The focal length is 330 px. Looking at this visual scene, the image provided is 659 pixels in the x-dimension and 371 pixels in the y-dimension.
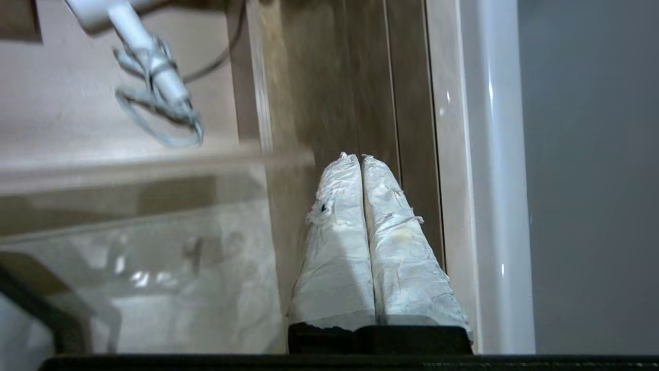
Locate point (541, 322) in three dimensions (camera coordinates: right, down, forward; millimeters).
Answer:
(258, 165, 403)

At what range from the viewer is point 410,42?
0.355m

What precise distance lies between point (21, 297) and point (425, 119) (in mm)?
597

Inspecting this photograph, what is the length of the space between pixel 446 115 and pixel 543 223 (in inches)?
7.29

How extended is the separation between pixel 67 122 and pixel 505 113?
570 millimetres

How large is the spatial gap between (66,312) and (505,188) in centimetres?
68.3

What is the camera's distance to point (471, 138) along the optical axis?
36.1 cm

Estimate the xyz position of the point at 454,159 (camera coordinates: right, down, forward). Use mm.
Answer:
(134, -30, 357)

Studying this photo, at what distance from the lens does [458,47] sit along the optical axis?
0.353 meters

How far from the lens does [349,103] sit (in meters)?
0.471

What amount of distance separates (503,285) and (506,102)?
0.201 meters

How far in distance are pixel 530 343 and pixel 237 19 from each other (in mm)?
577

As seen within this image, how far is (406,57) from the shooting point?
0.364 meters

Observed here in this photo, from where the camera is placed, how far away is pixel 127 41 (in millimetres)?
457

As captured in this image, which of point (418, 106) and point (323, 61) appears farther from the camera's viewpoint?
point (323, 61)

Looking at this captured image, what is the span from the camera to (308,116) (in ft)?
1.946

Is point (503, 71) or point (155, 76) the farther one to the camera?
point (155, 76)

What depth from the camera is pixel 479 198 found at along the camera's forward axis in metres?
0.365

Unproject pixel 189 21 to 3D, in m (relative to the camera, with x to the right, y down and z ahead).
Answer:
(-0.224, -0.264, 0.530)

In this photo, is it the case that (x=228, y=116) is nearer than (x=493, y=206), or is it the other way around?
(x=493, y=206)

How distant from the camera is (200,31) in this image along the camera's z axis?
538mm
